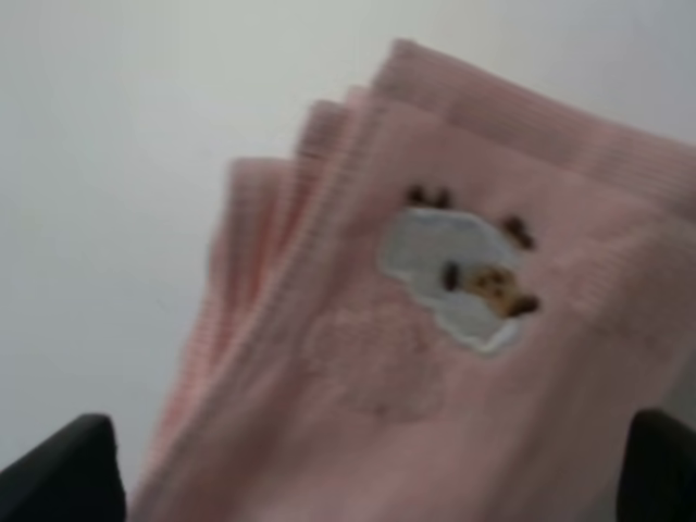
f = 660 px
**Question:** Depth reading at point <669, 481>? Report lengths in cm.
**Answer:** 10.2 cm

**Question:** nearer the camera? point <225, 70> or point <17, 293>
**Answer:** point <225, 70>

**Question:** is point <74, 268> closer than 20 cm to the camera
(Y/N)
**Answer:** N

**Question:** Point <17, 505> or point <143, 420>, farther from camera?
**Answer:** point <143, 420>

**Question:** In this picture, how far from the camera is point <639, 39>? Report lengths in cm.
**Answer:** 18.1 cm

